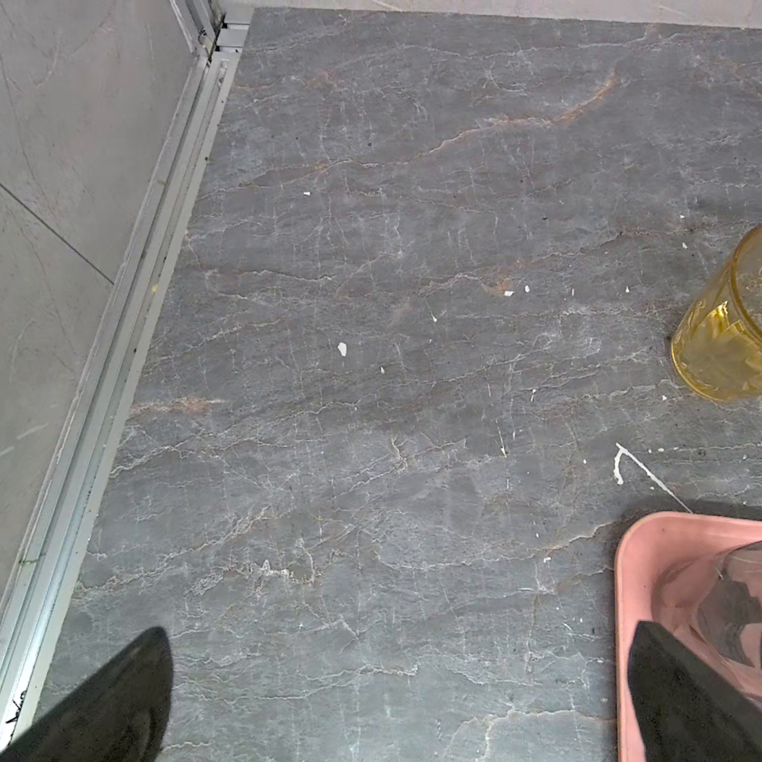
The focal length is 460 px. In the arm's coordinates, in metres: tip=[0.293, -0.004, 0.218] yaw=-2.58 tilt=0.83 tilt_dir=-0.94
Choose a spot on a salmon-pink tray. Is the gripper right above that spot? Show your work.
Salmon-pink tray: at (671, 536)
Where the gripper would land: (422, 608)
Gap right in the image ~ 0.155 m
Gap up in the image ~ 0.038 m
Image right, in the arm's axes = (cos(yaw), sin(yaw)) = (cos(-2.58), sin(-2.58)) = (-0.846, -0.533)
Image up, in the arm's axes = (-sin(yaw), cos(yaw)) = (0.533, -0.846)
Move = gap right * image right + gap up * image up = 0.155 * (-0.846, -0.533) + 0.038 * (0.533, -0.846) = (-0.111, -0.115) m
Target = tip + move = (0.293, -0.004) + (-0.111, -0.115) = (0.182, -0.119) m
Distance to move = sqrt((-0.111)**2 + (-0.115)**2) = 0.160 m
Lined up (within 0.02 m)? 0.160 >= 0.02, so no
